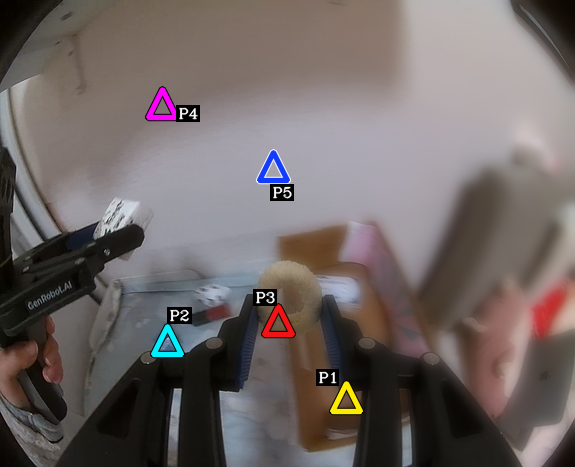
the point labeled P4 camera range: 0.226 m.
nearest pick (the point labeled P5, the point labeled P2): The point labeled P5.
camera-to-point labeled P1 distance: 0.245 m.
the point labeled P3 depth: 0.115 m.
